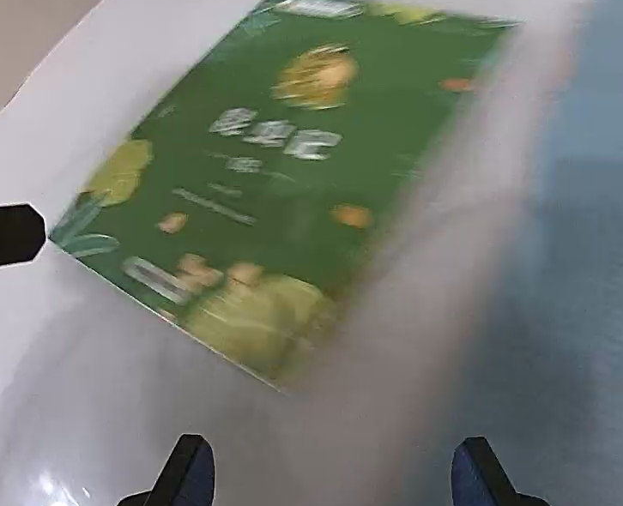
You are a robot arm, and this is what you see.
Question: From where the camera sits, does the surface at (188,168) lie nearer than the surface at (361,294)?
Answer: nope

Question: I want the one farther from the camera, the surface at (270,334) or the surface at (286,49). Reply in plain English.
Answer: Farther: the surface at (286,49)

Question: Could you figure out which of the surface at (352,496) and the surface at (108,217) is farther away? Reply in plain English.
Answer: Farther: the surface at (108,217)

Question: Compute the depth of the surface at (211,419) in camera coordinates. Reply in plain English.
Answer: Around 17.7cm.

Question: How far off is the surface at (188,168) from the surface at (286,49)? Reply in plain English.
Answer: The distance is about 9.3cm.

